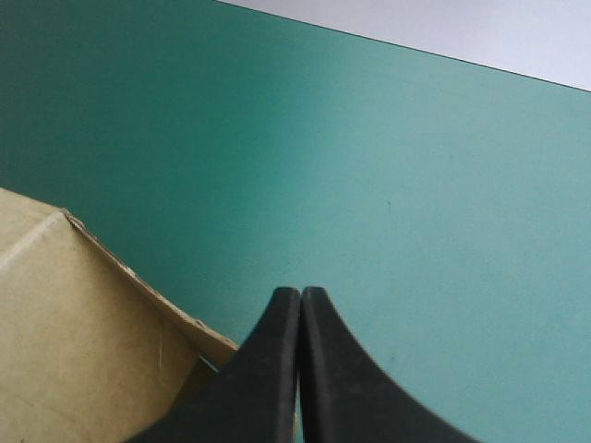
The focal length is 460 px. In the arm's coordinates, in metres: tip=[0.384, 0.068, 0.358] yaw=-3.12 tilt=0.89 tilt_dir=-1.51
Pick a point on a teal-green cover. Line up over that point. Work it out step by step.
Teal-green cover: at (416, 185)
Going straight down, the gripper lands at: (309, 417)
Gap right in the image ≈ 0.111 m
Gap up in the image ≈ 0.217 m
Image right, in the arm's axes = (cos(yaw), sin(yaw)) = (cos(-3.12), sin(-3.12)) = (-1.000, -0.022)
Image up, in the arm's axes = (-sin(yaw), cos(yaw)) = (0.022, -1.000)
Move = gap right * image right + gap up * image up = 0.111 * (-1.000, -0.022) + 0.217 * (0.022, -1.000) = (-0.106, -0.219) m
Target = tip + move = (0.384, 0.068) + (-0.106, -0.219) = (0.278, -0.151) m
Distance to move = sqrt((-0.106)^2 + (-0.219)^2) = 0.243 m
Lined up to begin with (within 0.02 m)? 0.243 >= 0.02, so no
